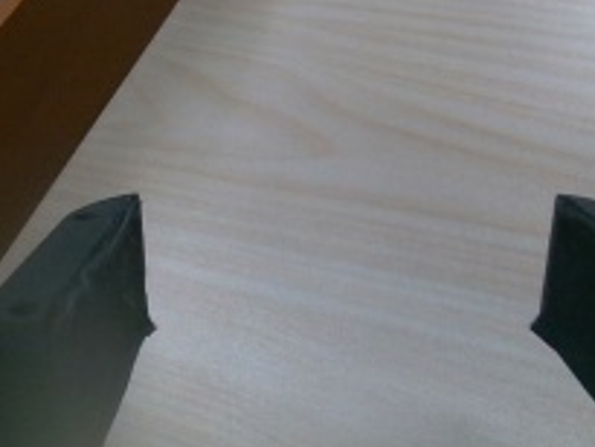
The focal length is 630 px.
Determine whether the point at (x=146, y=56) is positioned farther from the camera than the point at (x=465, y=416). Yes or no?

yes

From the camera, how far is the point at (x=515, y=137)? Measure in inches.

About 7.3 inches from the camera.

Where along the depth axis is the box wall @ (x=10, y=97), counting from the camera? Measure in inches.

6.4 inches.

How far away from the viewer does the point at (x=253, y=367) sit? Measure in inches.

The depth is 6.2 inches.

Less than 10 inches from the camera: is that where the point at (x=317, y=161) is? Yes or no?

yes

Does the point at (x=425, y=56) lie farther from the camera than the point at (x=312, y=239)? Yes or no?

yes

